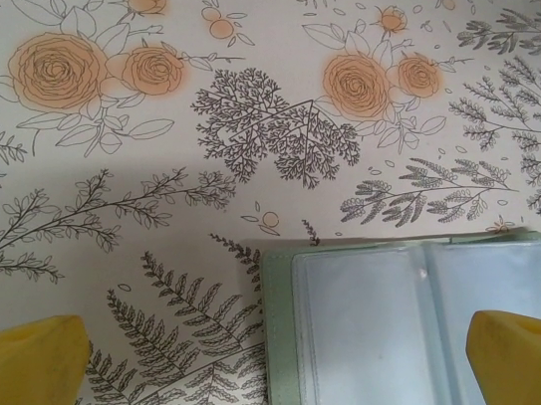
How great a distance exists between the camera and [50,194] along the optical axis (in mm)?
159

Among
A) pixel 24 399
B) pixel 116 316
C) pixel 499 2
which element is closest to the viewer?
pixel 24 399

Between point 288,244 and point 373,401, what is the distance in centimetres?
7.7

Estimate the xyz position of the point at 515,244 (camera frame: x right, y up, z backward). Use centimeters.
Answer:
(12.5, -2.1, -19.6)

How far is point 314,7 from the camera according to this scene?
0.215 metres

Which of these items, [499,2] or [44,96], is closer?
[44,96]

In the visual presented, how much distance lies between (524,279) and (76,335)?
20.1 centimetres

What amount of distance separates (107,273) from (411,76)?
0.623 ft

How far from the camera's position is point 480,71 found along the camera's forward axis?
0.235 m

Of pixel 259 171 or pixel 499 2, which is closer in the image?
pixel 259 171

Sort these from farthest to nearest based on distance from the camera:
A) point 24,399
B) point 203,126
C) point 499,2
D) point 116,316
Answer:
point 499,2, point 203,126, point 116,316, point 24,399

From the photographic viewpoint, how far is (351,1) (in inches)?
8.79

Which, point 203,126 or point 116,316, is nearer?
point 116,316

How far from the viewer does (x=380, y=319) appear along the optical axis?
0.173 m

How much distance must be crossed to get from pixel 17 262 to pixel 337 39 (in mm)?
189

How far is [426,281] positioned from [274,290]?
0.077 m

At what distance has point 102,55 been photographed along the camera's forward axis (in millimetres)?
178

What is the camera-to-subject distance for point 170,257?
16.4cm

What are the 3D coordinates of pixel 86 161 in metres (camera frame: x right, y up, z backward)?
(-0.079, 0.018, -0.165)

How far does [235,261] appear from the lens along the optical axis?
17.1 cm

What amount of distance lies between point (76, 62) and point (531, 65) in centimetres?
27.1

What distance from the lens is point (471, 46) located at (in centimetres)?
23.8

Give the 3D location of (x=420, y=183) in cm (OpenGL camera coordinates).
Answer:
(7.9, 1.0, -20.4)
